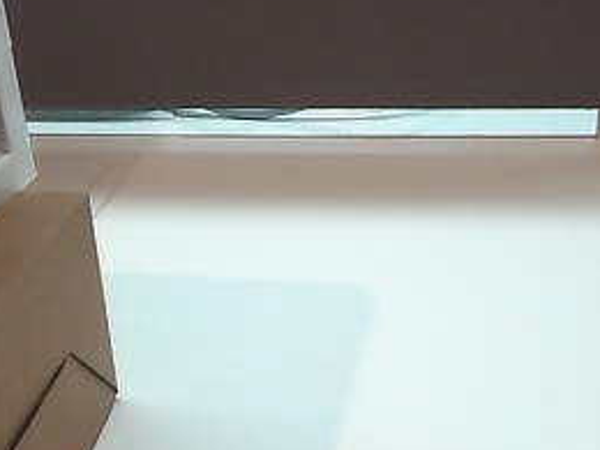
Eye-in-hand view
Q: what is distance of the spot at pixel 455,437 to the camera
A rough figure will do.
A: Looks like 39 cm.
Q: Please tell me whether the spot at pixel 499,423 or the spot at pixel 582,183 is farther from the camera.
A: Looks like the spot at pixel 582,183.
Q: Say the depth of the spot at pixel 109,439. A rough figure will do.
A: Somewhere near 39 cm.
